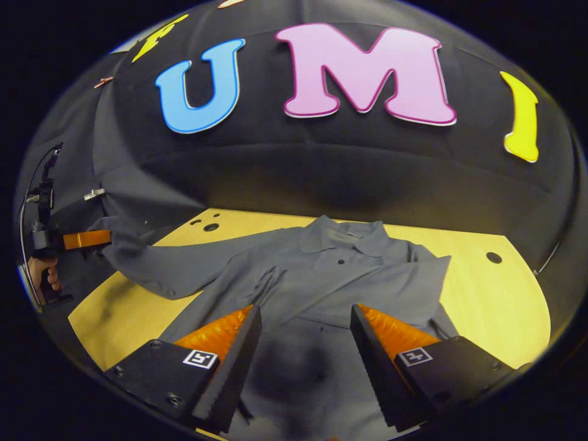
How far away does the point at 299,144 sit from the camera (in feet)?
1.413

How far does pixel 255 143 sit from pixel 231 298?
41.1 cm

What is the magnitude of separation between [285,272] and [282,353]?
0.195 meters

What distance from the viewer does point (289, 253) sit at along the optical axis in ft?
1.480

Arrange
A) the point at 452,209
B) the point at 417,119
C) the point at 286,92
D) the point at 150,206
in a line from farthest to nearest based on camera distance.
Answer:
the point at 150,206 > the point at 452,209 > the point at 286,92 > the point at 417,119

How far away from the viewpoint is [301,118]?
1.256 feet

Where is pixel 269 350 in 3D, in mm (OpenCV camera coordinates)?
(-38, 210, 224)

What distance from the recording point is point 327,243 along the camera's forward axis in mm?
456

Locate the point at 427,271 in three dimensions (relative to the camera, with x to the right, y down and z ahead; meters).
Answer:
(0.242, 0.105, 0.287)

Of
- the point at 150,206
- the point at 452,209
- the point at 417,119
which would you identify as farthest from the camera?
the point at 150,206

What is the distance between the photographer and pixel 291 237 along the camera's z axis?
1.662ft

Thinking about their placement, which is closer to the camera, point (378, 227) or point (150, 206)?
point (378, 227)

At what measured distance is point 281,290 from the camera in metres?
0.344

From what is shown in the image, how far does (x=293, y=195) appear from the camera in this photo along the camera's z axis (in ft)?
1.782

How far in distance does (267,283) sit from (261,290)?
0.020m

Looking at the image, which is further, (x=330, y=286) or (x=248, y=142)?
(x=248, y=142)

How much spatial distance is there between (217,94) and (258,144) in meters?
0.200

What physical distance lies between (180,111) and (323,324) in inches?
26.76

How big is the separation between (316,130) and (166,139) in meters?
0.505

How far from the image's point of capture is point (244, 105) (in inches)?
15.43

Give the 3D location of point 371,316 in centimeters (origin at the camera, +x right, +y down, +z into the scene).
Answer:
(5.3, 7.5, 11.4)

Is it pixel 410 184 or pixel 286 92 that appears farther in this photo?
pixel 410 184

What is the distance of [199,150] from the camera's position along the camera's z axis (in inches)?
20.21
